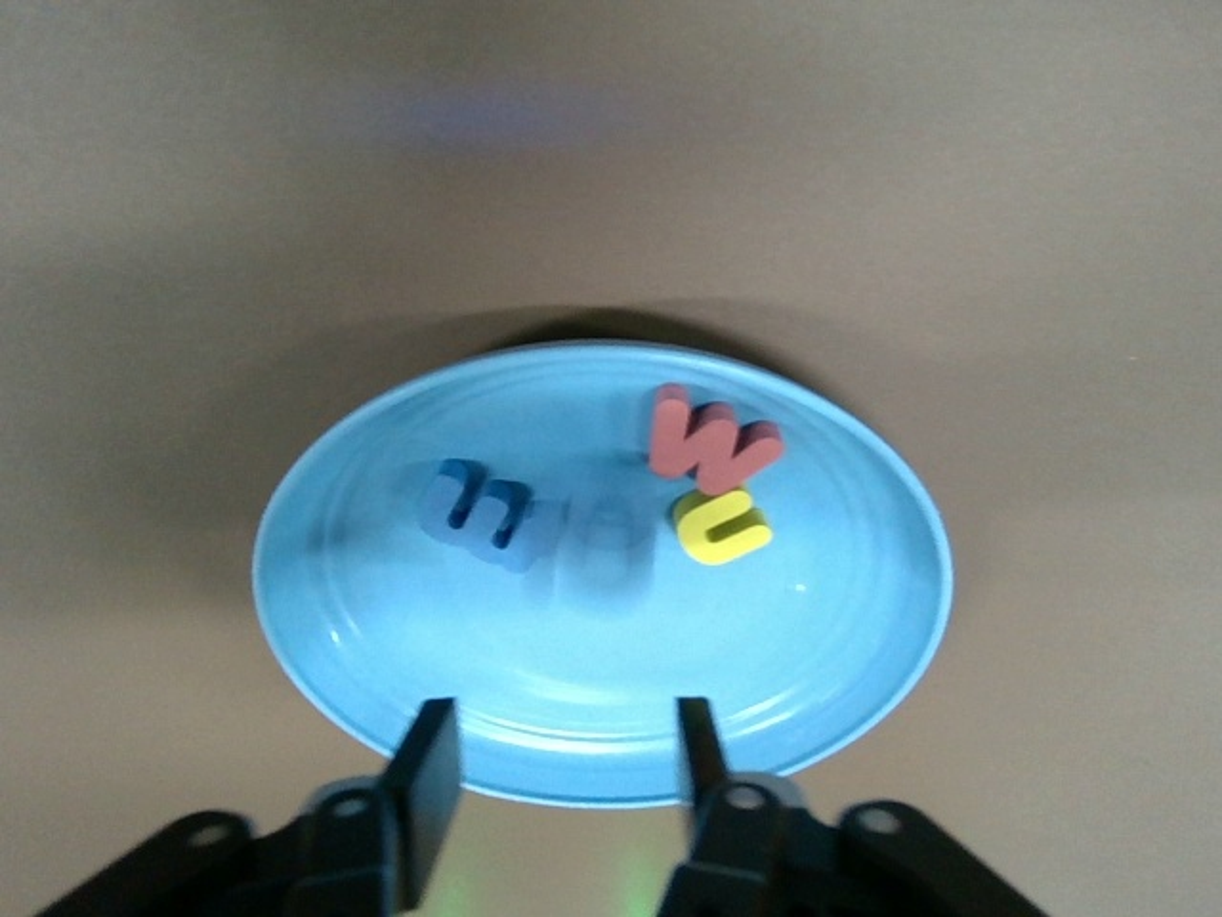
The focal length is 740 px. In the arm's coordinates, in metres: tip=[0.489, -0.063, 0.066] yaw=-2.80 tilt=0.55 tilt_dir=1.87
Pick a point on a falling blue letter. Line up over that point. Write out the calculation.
Falling blue letter: at (592, 554)
Spot straight below the gripper: (581, 526)
Gap right in the picture ~ 0.003 m
Gap up in the picture ~ -0.012 m
Picture right, in the arm's axes = (cos(yaw), sin(yaw)) = (cos(-2.80), sin(-2.80)) = (-0.942, -0.335)
Picture up, in the arm's axes = (-sin(yaw), cos(yaw)) = (0.335, -0.942)
Move = gap right * picture right + gap up * picture up = 0.003 * (-0.942, -0.335) + (-0.012) * (0.335, -0.942) = (-0.007, 0.010) m
Goal = tip + move = (0.489, -0.063) + (-0.007, 0.010) = (0.482, -0.053) m
Length of the move = sqrt((-0.007)**2 + 0.010**2) = 0.012 m
Lined up to begin with (within 0.02 m)? 0.012 < 0.02, so yes
